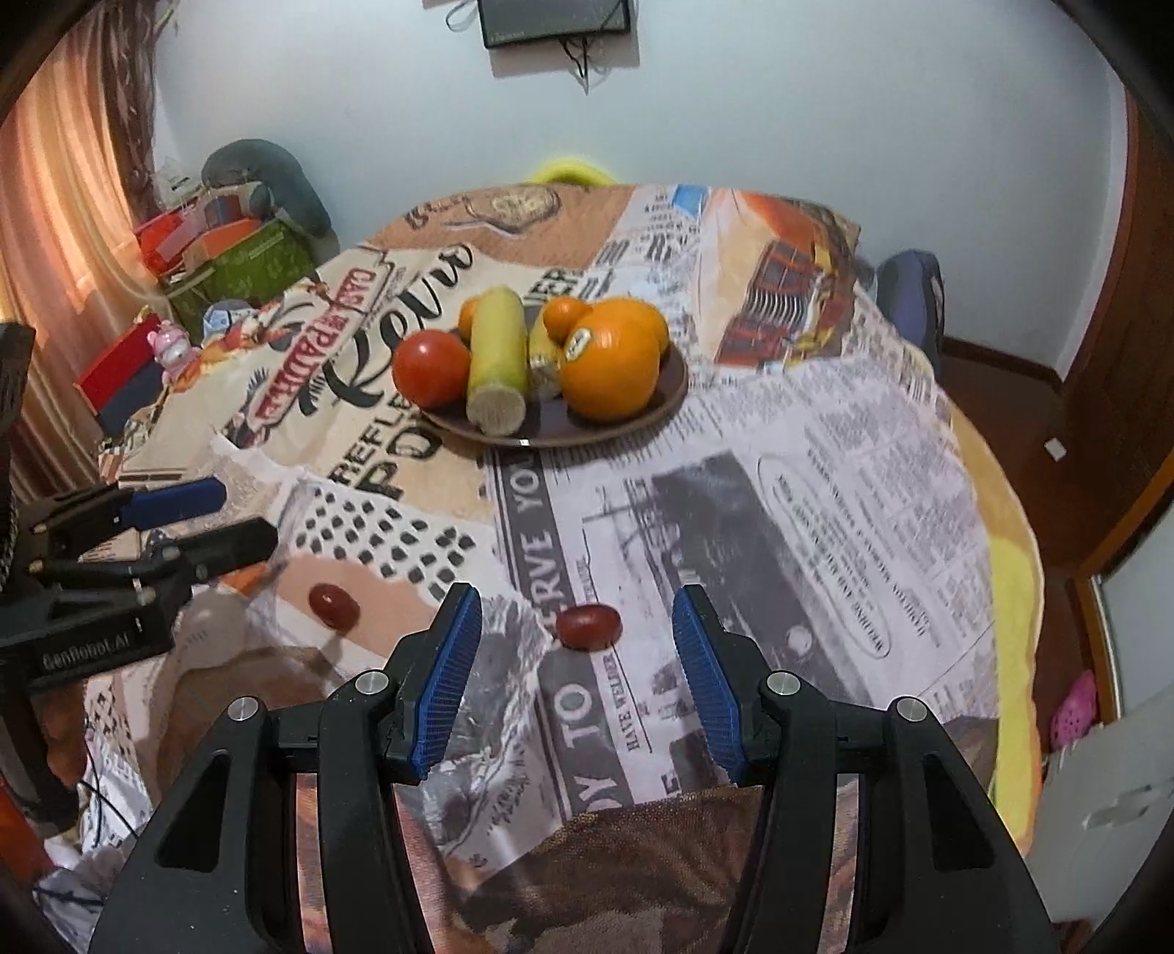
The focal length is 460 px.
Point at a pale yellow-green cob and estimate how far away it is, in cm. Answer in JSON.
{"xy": [497, 353], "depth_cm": 25.2}
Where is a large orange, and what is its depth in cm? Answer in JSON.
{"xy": [610, 368], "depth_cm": 23.7}
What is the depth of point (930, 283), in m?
0.90
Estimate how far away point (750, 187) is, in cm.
103.3
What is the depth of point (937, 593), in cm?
17.9
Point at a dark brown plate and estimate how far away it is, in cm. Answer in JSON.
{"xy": [661, 401], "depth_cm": 27.6}
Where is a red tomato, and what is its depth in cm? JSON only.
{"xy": [431, 368], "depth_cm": 24.9}
